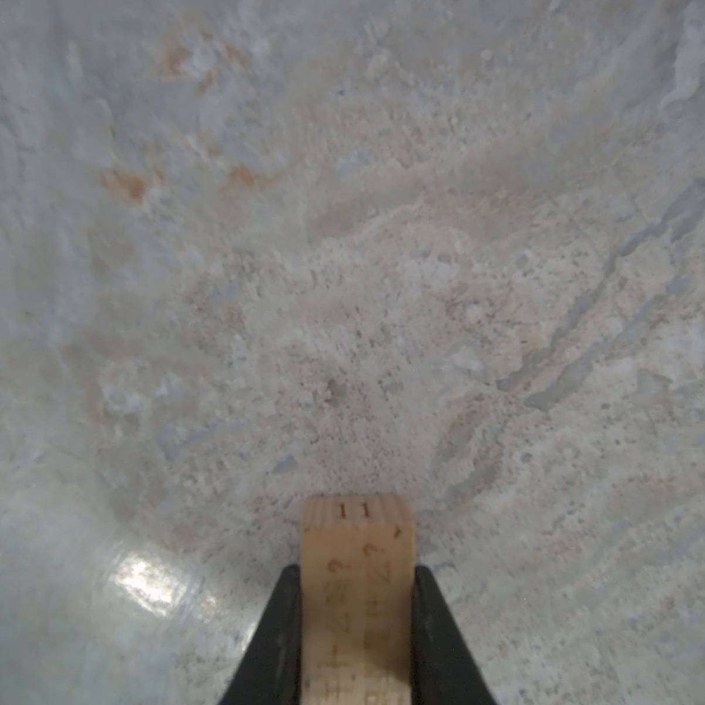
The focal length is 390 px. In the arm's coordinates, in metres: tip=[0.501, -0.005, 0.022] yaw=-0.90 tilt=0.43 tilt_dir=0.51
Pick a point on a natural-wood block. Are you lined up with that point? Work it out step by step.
Natural-wood block: pixel (353, 537)
Where the gripper would land: (358, 582)
Error right in the picture ≈ -0.002 m
Error up in the picture ≈ 0.015 m
Picture right, in the arm's axes = (cos(yaw), sin(yaw)) = (cos(-0.90), sin(-0.90)) = (0.622, -0.783)
Picture up, in the arm's axes = (-sin(yaw), cos(yaw)) = (0.783, 0.622)
Move = error right * picture right + error up * picture up = -0.002 * (0.622, -0.783) + 0.015 * (0.783, 0.622) = (0.011, 0.011) m
New position = tip + move = (0.501, -0.005) + (0.011, 0.011) = (0.512, 0.006) m
Distance to move = sqrt(0.011^2 + 0.011^2) = 0.016 m
Lined up (within 0.02 m)? 0.016 < 0.02, so yes
